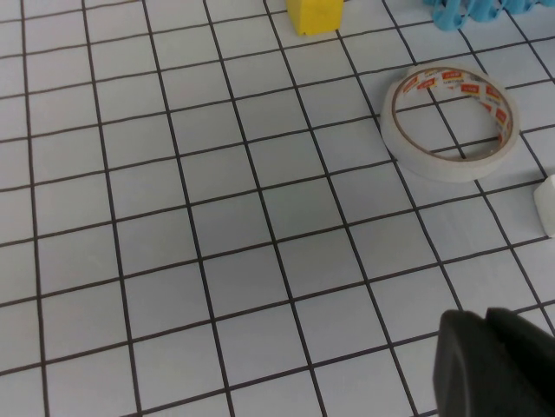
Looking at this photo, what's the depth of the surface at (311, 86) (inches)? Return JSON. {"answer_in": 16.8}
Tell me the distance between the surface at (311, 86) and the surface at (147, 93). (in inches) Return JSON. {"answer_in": 5.1}
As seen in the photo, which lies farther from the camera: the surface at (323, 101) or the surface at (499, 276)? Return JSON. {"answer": "surface at (323, 101)"}
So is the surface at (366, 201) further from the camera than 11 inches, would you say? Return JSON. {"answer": true}
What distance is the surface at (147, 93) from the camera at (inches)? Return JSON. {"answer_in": 16.5}
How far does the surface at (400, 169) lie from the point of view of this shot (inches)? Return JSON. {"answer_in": 15.2}
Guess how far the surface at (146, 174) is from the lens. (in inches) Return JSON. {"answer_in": 15.0}
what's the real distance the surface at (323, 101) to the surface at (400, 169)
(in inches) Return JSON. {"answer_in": 3.3}
